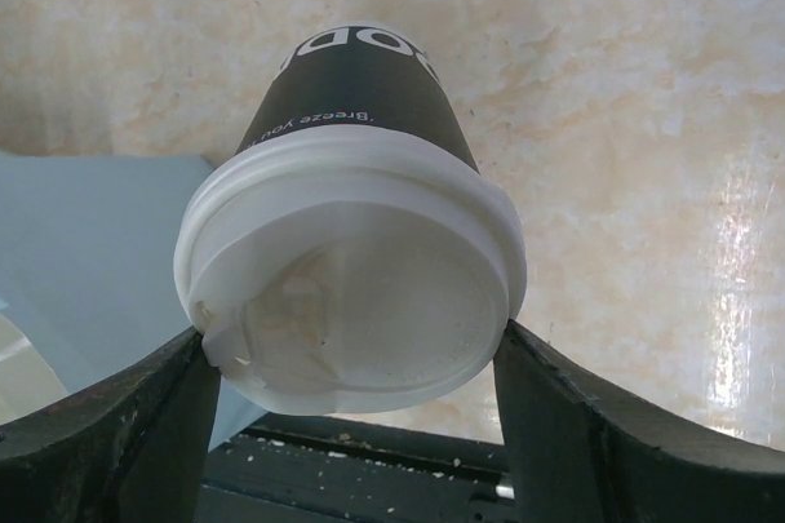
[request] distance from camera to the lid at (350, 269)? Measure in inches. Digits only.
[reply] 4.7
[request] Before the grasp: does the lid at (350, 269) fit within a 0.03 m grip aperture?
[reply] nope
